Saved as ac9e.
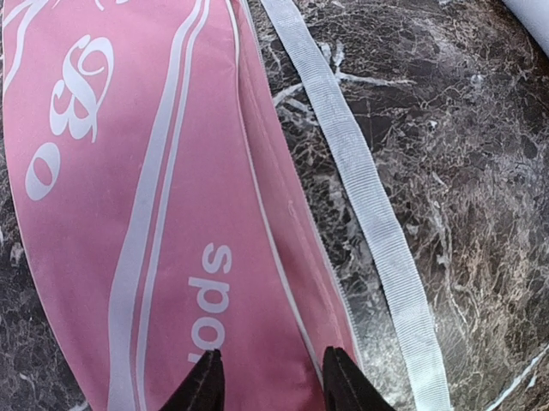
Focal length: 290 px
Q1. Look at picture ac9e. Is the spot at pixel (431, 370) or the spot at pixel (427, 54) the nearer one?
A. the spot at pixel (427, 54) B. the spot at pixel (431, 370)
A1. B

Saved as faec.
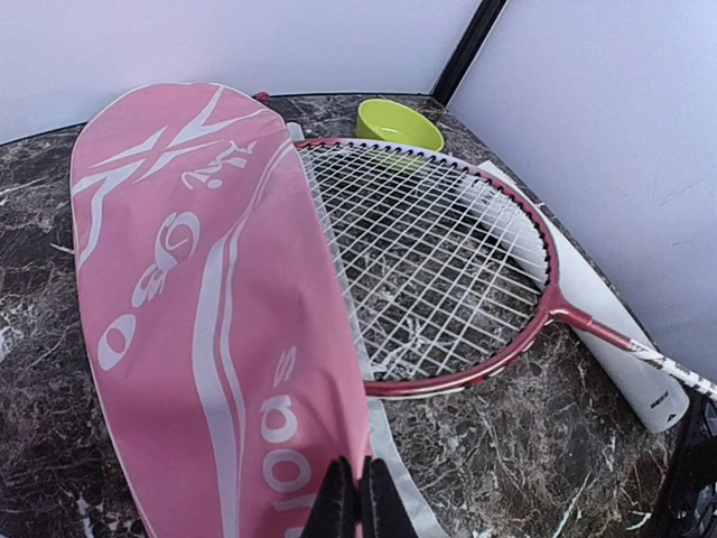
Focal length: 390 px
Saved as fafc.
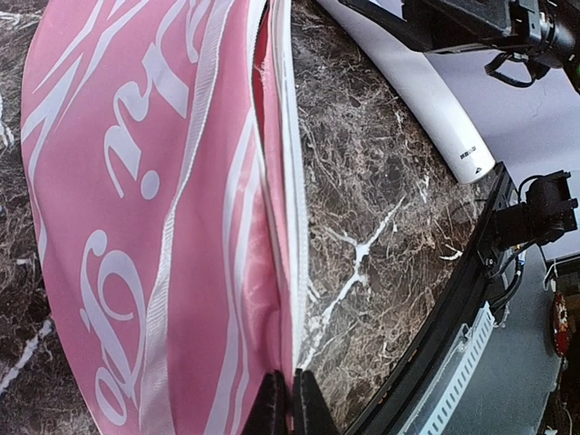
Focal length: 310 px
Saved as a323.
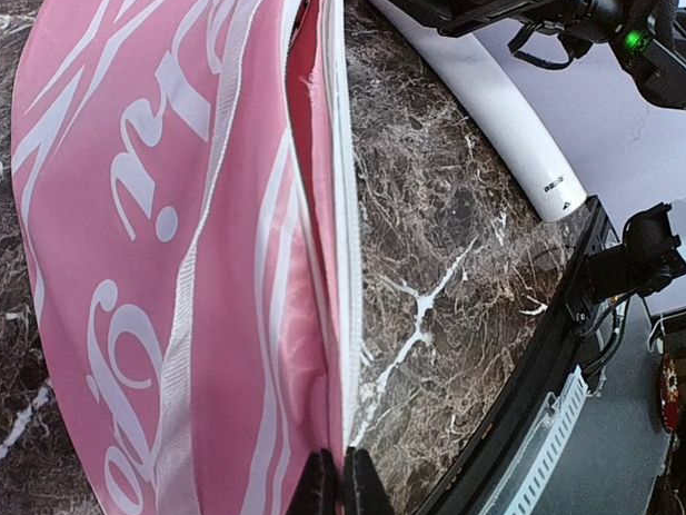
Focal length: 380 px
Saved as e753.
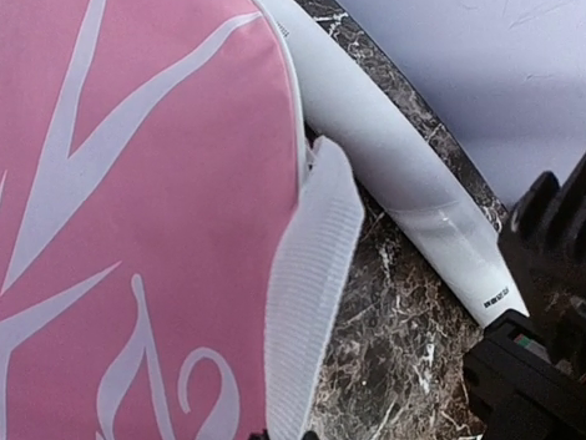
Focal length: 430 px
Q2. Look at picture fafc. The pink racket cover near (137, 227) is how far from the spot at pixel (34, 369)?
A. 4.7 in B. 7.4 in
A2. A

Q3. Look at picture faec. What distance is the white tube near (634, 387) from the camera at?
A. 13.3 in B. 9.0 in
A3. A

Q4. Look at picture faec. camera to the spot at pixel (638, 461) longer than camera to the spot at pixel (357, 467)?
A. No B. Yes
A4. B

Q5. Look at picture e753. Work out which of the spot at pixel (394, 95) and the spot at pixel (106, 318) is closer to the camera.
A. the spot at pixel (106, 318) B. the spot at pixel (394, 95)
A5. A

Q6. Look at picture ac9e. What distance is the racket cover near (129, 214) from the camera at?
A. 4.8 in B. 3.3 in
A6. A

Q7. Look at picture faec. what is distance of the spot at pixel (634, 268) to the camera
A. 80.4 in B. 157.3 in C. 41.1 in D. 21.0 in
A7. D

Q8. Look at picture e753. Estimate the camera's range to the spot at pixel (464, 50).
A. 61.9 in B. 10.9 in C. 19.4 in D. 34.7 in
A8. C

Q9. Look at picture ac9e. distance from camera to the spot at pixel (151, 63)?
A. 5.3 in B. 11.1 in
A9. A

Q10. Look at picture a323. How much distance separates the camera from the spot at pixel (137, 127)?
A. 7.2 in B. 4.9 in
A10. A

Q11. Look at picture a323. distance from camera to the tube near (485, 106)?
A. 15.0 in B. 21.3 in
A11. A

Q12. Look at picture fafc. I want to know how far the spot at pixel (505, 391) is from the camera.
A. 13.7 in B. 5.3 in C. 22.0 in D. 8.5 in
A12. A

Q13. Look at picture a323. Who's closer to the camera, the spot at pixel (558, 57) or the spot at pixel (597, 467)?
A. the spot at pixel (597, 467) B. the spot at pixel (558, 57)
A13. A

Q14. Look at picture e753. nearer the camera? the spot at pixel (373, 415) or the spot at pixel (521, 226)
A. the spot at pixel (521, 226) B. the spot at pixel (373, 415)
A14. A

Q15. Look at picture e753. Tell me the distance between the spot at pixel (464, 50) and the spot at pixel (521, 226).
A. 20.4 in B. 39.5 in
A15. A

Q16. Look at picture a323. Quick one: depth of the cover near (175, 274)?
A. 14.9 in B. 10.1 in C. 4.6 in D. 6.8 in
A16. D

